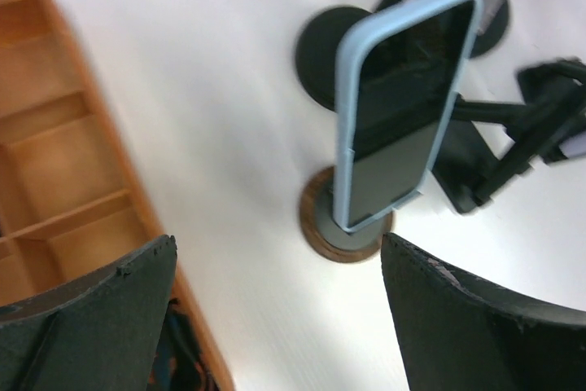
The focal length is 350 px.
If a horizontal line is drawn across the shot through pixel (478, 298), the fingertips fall above it.
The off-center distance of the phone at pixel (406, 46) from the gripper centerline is 57 mm to the right.
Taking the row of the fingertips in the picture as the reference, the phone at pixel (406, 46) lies above it.
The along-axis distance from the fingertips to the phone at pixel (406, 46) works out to 66 mm.
